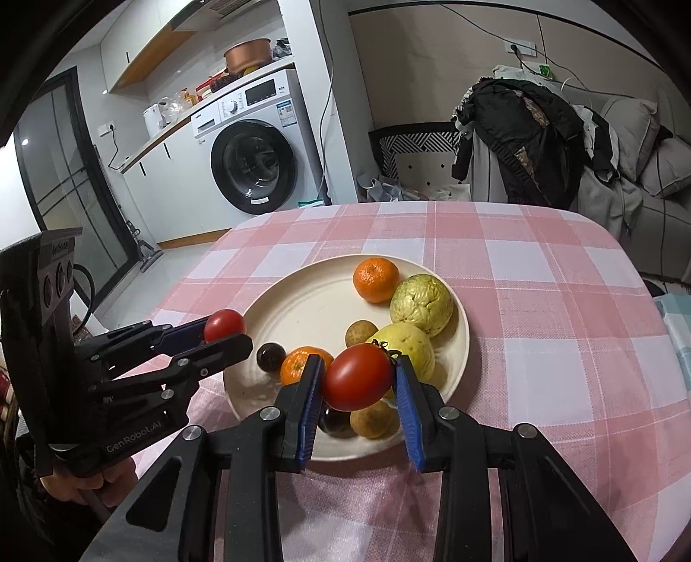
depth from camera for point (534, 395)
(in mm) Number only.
150
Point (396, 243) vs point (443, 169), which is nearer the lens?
point (396, 243)
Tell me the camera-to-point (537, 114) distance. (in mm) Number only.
468
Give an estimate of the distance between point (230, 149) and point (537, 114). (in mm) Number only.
1239
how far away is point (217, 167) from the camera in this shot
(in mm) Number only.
1030
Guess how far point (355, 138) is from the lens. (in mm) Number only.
1025
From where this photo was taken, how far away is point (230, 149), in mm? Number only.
1005
